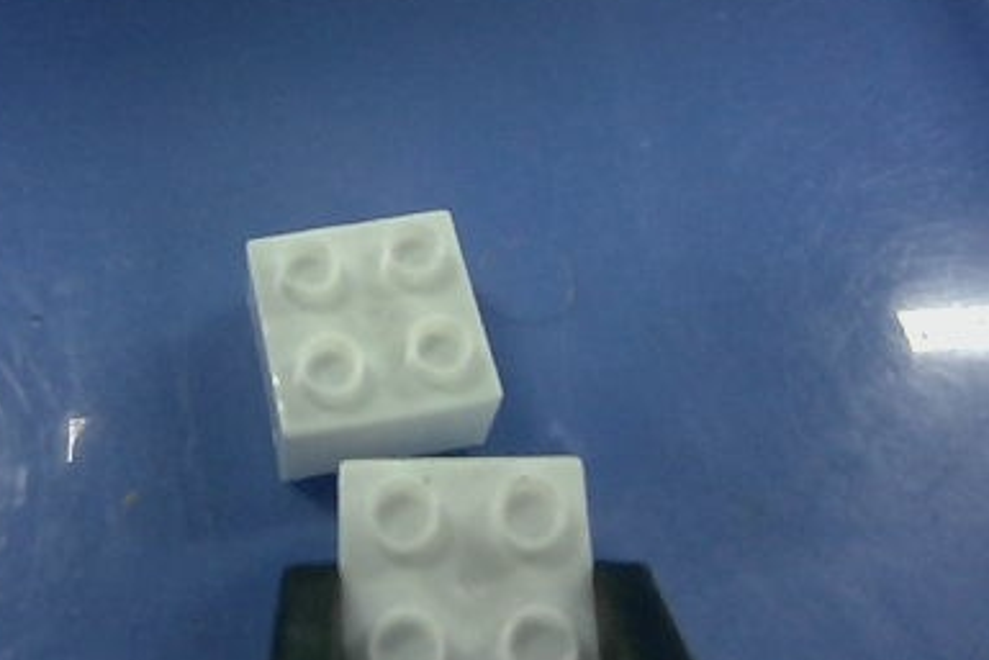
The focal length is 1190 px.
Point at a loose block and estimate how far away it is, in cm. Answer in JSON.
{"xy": [368, 345], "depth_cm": 17.1}
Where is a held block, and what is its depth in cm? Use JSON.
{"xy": [468, 591], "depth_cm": 14.5}
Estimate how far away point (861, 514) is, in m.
0.183
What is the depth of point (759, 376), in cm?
19.5
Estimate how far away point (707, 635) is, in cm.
17.2
